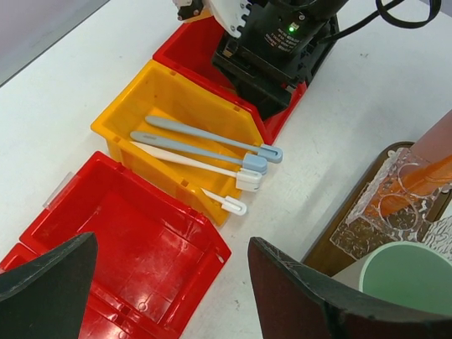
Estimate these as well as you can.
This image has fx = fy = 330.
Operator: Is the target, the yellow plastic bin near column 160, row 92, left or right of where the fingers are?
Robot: Easy: left.
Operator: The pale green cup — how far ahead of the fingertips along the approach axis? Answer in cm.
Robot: Around 5.5 cm to go.
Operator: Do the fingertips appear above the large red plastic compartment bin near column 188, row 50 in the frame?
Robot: No.
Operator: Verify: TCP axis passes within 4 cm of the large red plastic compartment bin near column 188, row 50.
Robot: No
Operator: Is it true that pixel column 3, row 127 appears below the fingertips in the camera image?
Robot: No.
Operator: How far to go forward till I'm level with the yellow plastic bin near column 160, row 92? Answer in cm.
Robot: Roughly 30.3 cm ahead of the tips.
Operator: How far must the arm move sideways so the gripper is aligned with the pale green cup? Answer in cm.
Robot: Approximately 19.6 cm right.
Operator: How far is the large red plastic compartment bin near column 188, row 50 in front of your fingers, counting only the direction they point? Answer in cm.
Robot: 37.4 cm.
